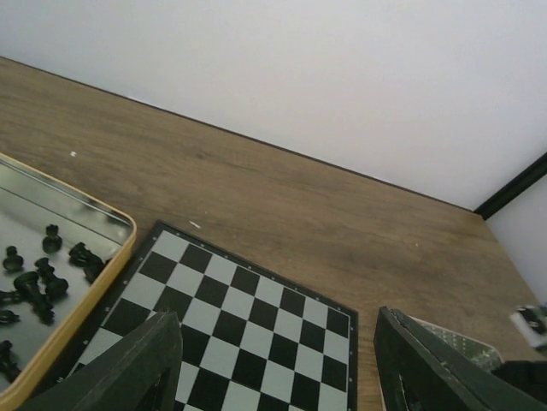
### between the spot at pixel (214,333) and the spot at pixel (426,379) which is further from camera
The spot at pixel (214,333) is more distant.

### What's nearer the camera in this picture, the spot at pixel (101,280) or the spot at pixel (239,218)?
It's the spot at pixel (101,280).

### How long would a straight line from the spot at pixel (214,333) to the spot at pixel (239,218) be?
They're about 184 mm apart.

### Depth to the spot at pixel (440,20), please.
543 mm, roughly.

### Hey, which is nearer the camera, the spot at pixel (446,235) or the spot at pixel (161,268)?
The spot at pixel (161,268).

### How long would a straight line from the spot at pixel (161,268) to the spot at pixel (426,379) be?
My estimate is 333 mm.

